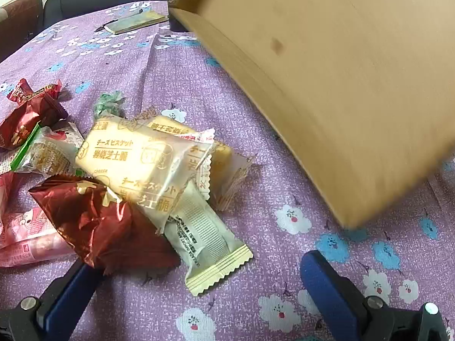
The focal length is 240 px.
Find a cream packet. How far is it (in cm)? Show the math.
Location: (202, 240)
Opposite edges: (171, 212), (225, 276)
Apparent size = √((225 - 171)² + (276 - 212)²) = 84 px
True size ≈ 3.9 cm
Depth = focal length · true size / apparent size = 240 · 3.9 / 84 = 11.1 cm
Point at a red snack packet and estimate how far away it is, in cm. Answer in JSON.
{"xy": [107, 232], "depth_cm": 8.7}
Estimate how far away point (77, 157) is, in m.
0.132
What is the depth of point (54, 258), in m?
0.107
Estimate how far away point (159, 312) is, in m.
0.096
